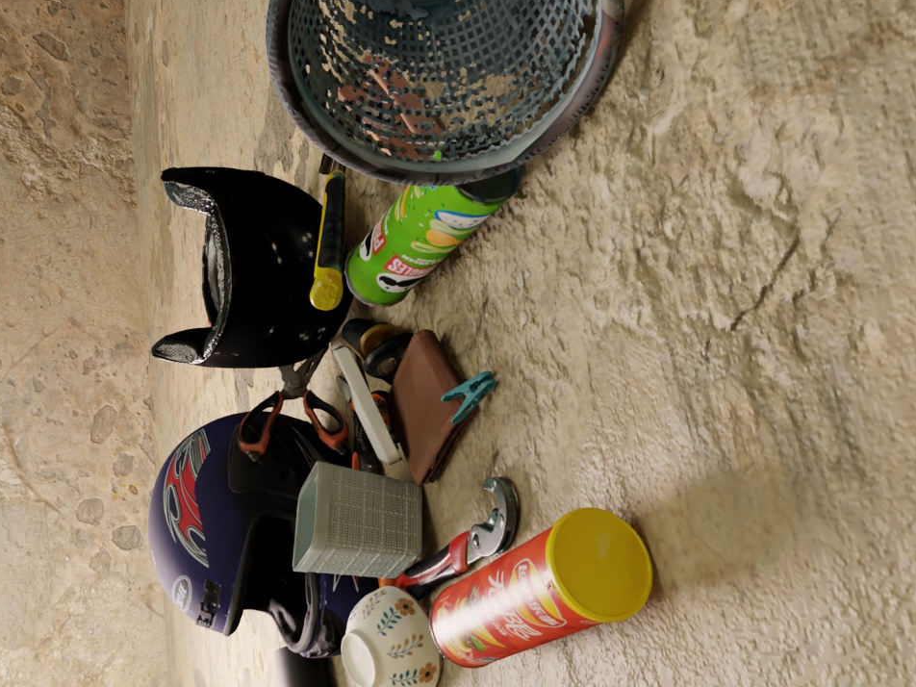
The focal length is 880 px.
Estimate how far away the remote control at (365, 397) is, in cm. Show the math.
Edges: (336, 343), (394, 463)
Real size across the view: about 13.2 cm
Apparent size = sqrt((394 - 336)^2 + (463 - 343)^2) = 133 px
Distance = focal length * real size / apparent size = 880 * 13.2 / 133 = 87.3 cm
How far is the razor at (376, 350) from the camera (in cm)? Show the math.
Edges: (340, 334), (402, 358)
Real size across the view: about 7.1 cm
Apparent size = sqrt((402 - 340)^2 + (358 - 334)^2) = 66 px
Distance = focal length * real size / apparent size = 880 * 7.1 / 66 = 94.7 cm
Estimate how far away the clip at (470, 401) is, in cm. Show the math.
Edges: (443, 401), (491, 372)
Real size across the view: about 4.8 cm
Apparent size = sqrt((491 - 443)^2 + (401 - 372)^2) = 56 px
Distance = focal length * real size / apparent size = 880 * 4.8 / 56 = 75.4 cm
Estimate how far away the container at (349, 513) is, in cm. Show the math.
Edges: (295, 519), (422, 519)
Real size across the view: about 12.6 cm
Apparent size = 422 - 295 = 127 px
Distance = focal length * real size / apparent size = 880 * 12.6 / 127 = 87.3 cm
